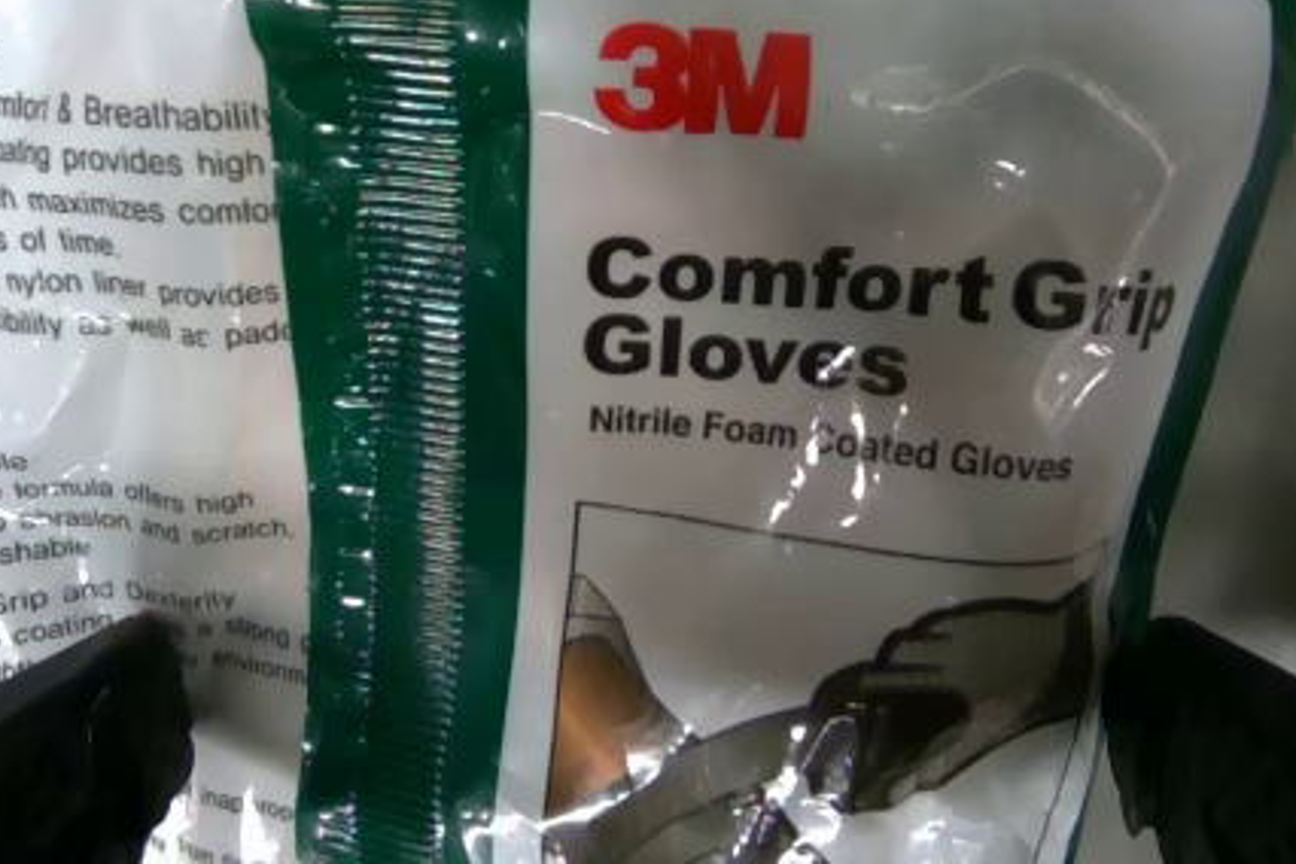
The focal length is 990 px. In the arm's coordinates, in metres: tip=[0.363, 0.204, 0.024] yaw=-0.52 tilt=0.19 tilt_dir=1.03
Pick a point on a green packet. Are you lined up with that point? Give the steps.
Green packet: pixel (649, 132)
Going straight down, the gripper lands at: (653, 667)
Offset right in the picture ≈ -0.001 m
Offset up in the picture ≈ 0.051 m
Picture right, in the arm's axes = (cos(yaw), sin(yaw)) = (cos(-0.52), sin(-0.52)) = (0.868, -0.497)
Picture up, in the arm's axes = (-sin(yaw), cos(yaw)) = (0.497, 0.868)
Move = offset right · picture right + offset up · picture up = -0.001 · (0.868, -0.497) + 0.051 · (0.497, 0.868) = (0.024, 0.045) m
New position = tip + move = (0.363, 0.204) + (0.024, 0.045) = (0.387, 0.249) m
Distance to move = √(0.024² + 0.045²) = 0.051 m
Lined up (within 0.02 m)? 0.051 ≥ 0.02, so no
